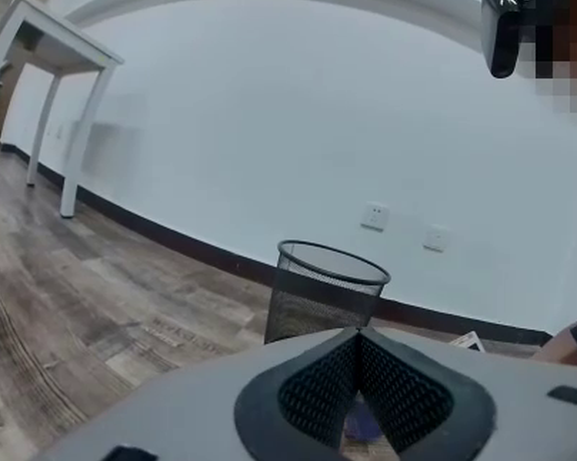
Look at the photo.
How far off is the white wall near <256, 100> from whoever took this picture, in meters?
0.854 m
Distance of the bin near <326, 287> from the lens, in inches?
13.5 in
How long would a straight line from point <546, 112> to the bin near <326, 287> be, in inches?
53.0 in
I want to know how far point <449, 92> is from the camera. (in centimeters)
62.8 cm
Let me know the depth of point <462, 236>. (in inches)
26.1 in
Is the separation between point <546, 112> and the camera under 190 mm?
no
